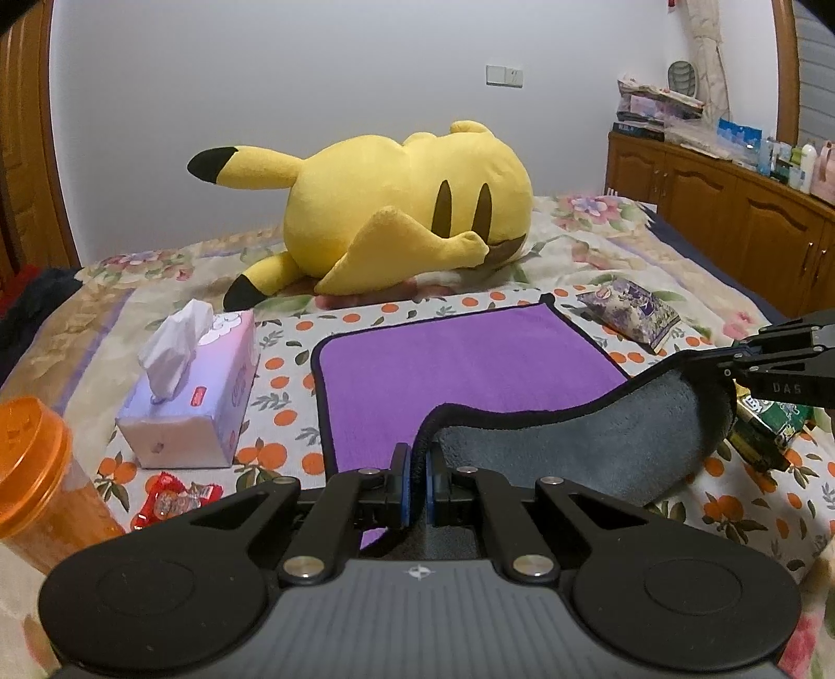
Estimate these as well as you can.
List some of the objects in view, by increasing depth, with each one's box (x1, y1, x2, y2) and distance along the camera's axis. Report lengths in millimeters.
1. red candy wrapper: [132, 472, 223, 530], 225 mm
2. tissue box: [116, 311, 259, 469], 246 mm
3. purple snack package: [577, 277, 681, 353], 430 mm
4. yellow plush toy: [188, 121, 532, 311], 485 mm
5. wooden cabinet: [659, 155, 736, 264], 1172 mm
6. light switch: [486, 65, 507, 86], 1321 mm
7. light switch: [505, 67, 523, 88], 1336 mm
8. wooden cabinet: [606, 138, 664, 203], 1469 mm

